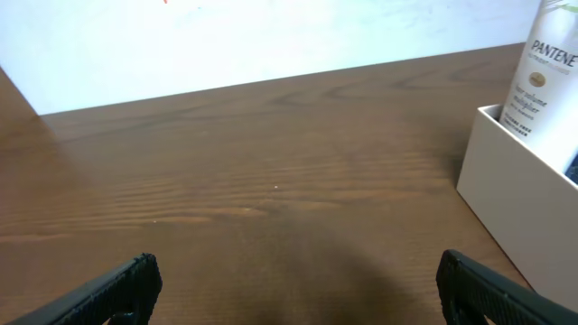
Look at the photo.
To bring the tool in line with the Pantene tube located at [542, 76], nudge it right.
Going by the hand-eye camera, the hand must shift toward the Pantene tube located at [542, 76] up.
The approach-axis offset between the TCP and the Pantene tube located at [542, 76] is 116 mm.
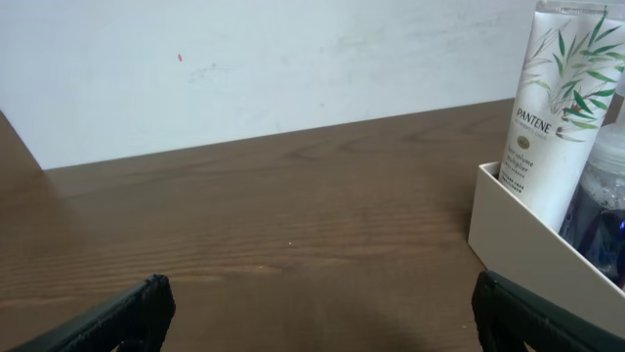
To bring the tool in line with the tube located at [562, 98], nudge it right.
Going by the hand-eye camera, the hand must shift toward the tube located at [562, 98] up.
The approach-axis offset between the TCP and the tube located at [562, 98] is 123 mm.
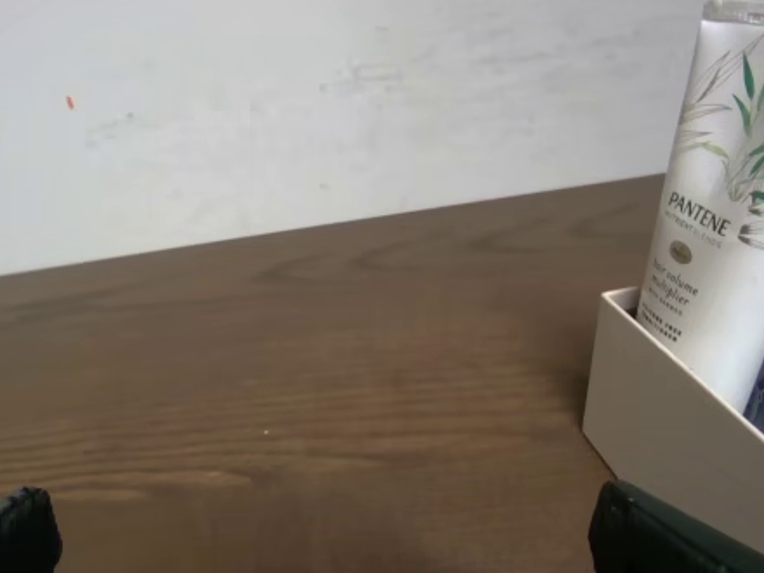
To bring the tool in line with the Pantene tube located at [745, 191], nudge it right.
Going by the hand-eye camera, the hand must shift toward the Pantene tube located at [745, 191] up.
The approach-axis offset between the TCP and the Pantene tube located at [745, 191] is 122 mm.
